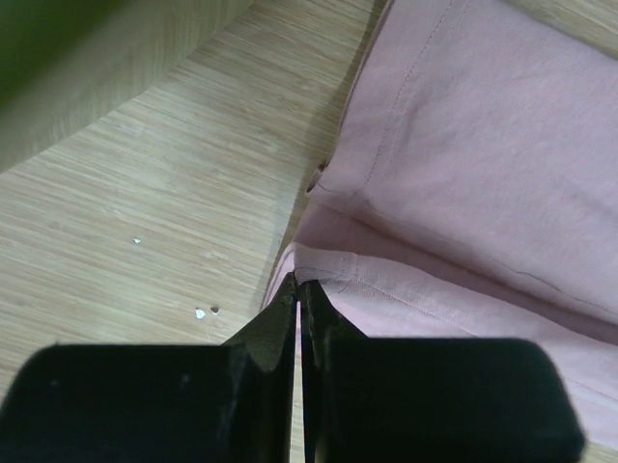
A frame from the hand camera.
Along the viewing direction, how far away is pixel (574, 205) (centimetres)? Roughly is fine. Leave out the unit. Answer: 19
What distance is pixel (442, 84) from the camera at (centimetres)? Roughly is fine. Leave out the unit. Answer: 17
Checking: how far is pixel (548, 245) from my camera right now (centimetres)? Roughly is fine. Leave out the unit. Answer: 20
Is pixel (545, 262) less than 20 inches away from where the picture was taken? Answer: Yes
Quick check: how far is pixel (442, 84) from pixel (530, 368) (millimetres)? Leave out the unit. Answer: 160
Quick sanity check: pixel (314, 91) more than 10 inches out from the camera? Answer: No
